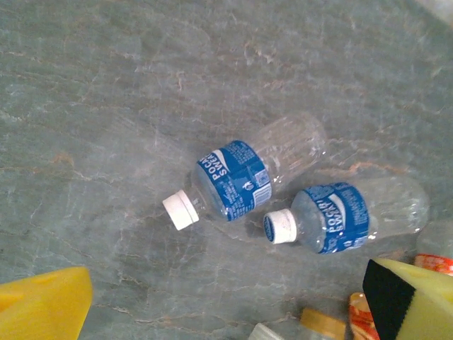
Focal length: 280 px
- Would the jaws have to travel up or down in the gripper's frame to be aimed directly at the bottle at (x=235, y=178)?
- down
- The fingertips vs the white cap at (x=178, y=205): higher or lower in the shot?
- lower
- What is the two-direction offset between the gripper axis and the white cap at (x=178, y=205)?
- left: 4.0 cm / down: 5.6 cm
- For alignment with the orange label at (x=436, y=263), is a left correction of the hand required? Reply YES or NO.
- NO
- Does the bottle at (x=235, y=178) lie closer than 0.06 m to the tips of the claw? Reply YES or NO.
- NO
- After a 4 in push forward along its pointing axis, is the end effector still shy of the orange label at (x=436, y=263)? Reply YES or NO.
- YES
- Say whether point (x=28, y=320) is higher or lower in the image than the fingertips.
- lower
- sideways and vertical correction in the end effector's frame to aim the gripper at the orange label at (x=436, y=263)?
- right: 22.0 cm / down: 14.2 cm
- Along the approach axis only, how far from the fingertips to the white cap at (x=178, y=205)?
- 12.7 cm
